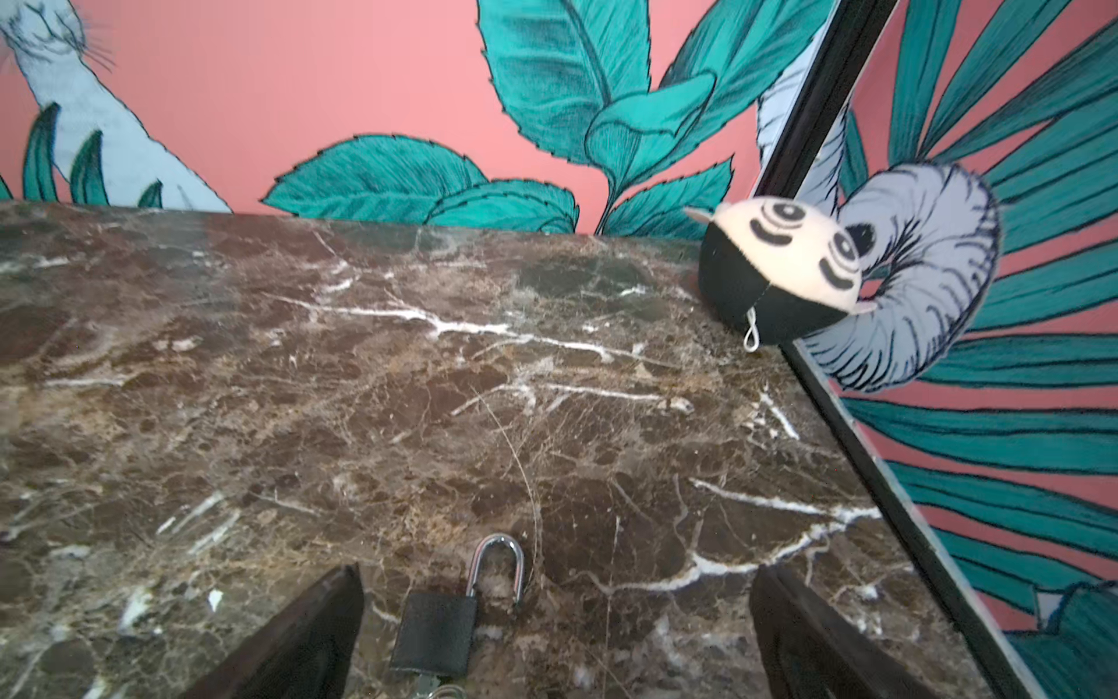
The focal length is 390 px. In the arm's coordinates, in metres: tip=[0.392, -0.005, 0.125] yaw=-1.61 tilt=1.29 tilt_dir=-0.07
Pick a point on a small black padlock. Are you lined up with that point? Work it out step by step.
Small black padlock: at (437, 622)
Going straight down, the gripper lands at: (525, 685)
Gap right in the picture ≈ -0.040 m
Gap up in the picture ≈ 0.018 m
Picture right, in the arm's axes = (cos(yaw), sin(yaw)) = (cos(-1.61), sin(-1.61)) = (-0.039, -0.999)
Picture up, in the arm's axes = (-sin(yaw), cos(yaw)) = (0.999, -0.039)
Move = gap right × picture right + gap up × picture up = -0.040 × (-0.039, -0.999) + 0.018 × (0.999, -0.039) = (0.020, 0.039) m
New position = tip + move = (0.392, -0.005) + (0.020, 0.039) = (0.412, 0.034) m
Length of the move = √(0.020² + 0.039²) = 0.044 m
Lined up (within 0.02 m)? 0.044 ≥ 0.02, so no
